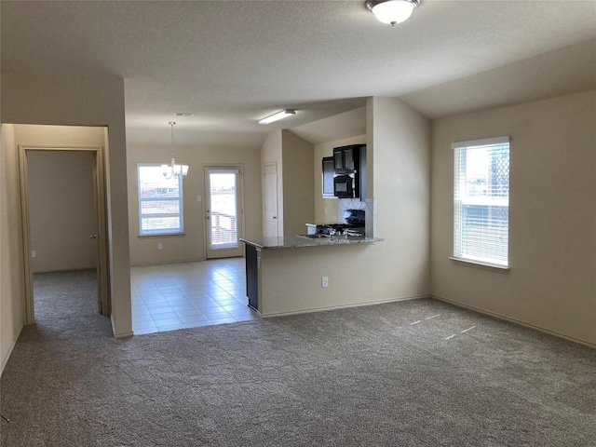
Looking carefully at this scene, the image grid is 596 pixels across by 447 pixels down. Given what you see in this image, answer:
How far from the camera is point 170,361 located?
405cm

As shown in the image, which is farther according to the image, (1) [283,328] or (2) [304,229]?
(2) [304,229]

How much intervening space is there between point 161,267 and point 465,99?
608cm

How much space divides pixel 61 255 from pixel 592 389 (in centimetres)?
827

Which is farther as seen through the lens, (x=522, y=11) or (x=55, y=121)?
(x=55, y=121)

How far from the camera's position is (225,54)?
378 cm

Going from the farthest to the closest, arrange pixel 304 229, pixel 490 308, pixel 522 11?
pixel 304 229 → pixel 490 308 → pixel 522 11

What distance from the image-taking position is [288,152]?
8758mm

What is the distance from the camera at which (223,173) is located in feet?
32.2

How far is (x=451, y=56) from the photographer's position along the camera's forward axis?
3906 mm

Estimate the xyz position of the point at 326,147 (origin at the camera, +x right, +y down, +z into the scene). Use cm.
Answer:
(50, -134, 849)

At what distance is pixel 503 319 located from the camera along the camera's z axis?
16.7ft

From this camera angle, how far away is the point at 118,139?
457 centimetres

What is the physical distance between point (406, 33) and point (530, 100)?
2004 mm

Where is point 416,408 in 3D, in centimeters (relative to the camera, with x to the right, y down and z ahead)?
(78, 121, 314)

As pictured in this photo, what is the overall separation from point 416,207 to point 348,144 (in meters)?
2.21

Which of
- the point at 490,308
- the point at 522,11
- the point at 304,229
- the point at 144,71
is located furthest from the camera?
the point at 304,229

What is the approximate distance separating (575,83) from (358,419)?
3310 millimetres

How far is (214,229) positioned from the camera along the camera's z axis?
9797mm

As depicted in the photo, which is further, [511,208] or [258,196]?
[258,196]

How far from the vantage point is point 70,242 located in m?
8.70

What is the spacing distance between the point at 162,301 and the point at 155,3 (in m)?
4.24

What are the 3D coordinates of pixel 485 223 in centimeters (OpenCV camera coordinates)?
(208, 1, 532)
